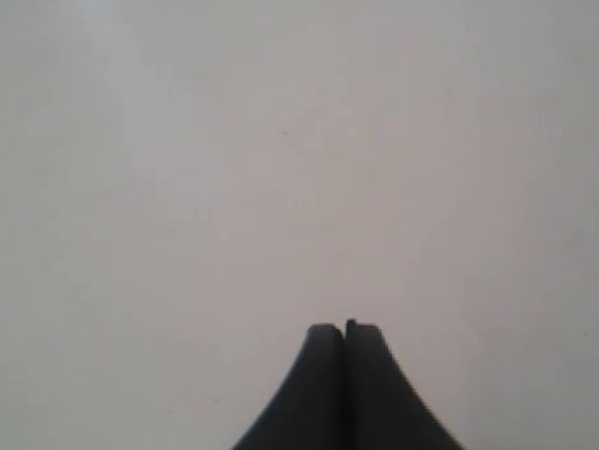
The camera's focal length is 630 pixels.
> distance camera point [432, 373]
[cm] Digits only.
22.7
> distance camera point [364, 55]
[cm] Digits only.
35.4
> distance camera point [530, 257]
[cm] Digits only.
25.3
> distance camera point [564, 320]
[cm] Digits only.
23.3
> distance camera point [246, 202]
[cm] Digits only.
29.3
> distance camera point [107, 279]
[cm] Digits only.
27.4
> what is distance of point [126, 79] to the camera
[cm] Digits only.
36.7
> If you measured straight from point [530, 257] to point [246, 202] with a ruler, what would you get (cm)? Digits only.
12.7
